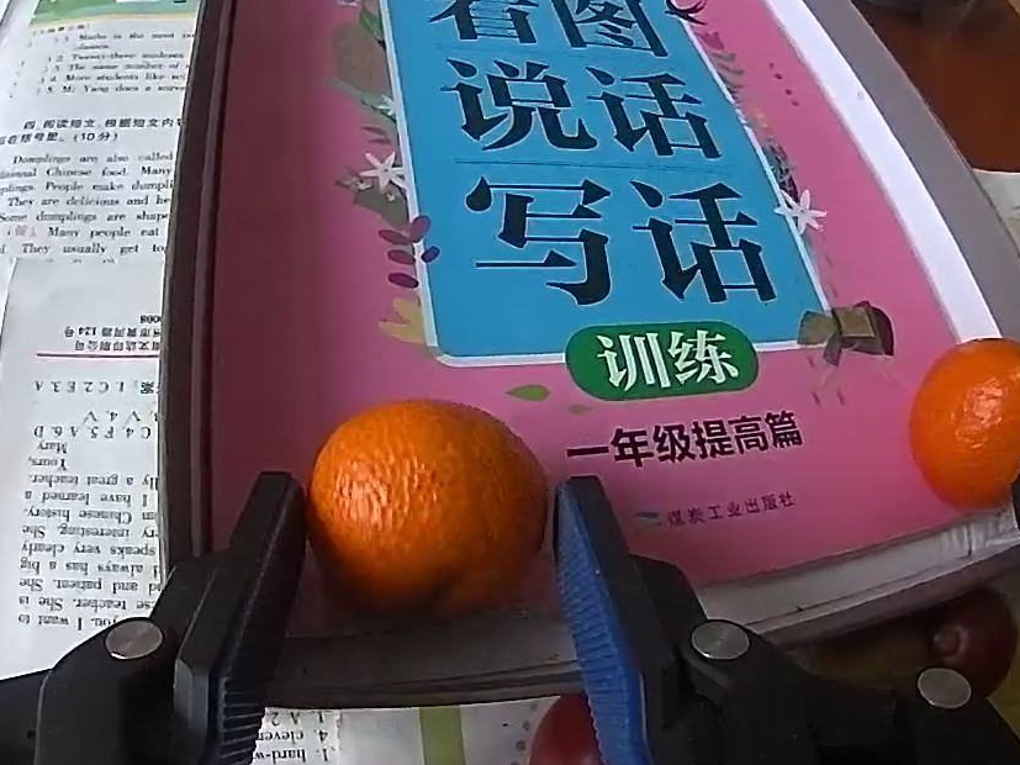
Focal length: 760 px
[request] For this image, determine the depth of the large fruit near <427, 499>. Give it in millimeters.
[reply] Approx. 106 millimeters
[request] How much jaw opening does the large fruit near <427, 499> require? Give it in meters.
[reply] Approx. 0.036 meters
